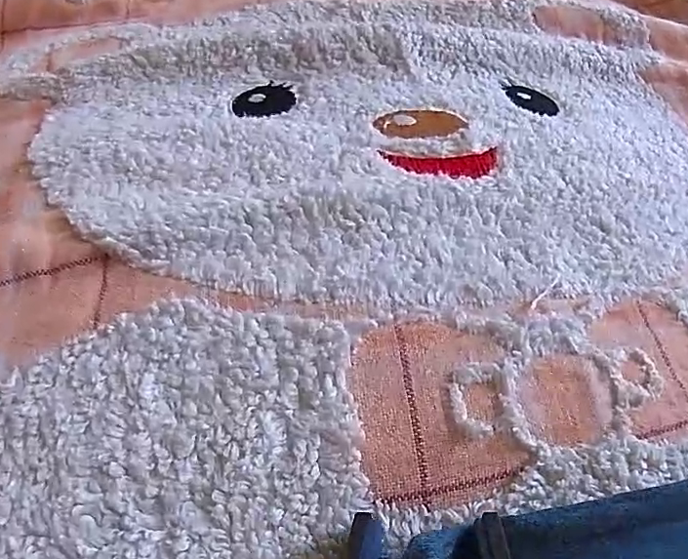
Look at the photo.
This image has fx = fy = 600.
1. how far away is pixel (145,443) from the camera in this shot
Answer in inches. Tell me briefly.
Pixel (145,443) is at a depth of 4.8 in.
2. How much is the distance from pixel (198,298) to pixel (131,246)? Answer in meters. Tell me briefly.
The segment joining pixel (198,298) and pixel (131,246) has a length of 0.028 m.
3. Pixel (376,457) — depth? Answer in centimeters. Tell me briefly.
Pixel (376,457) appears at a camera distance of 12.4 cm.
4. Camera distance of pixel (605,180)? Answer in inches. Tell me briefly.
The camera sees pixel (605,180) at a depth of 8.1 in.
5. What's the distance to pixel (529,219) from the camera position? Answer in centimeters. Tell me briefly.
Pixel (529,219) lies at roughly 18.5 cm from the camera.
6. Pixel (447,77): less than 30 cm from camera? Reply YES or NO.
YES
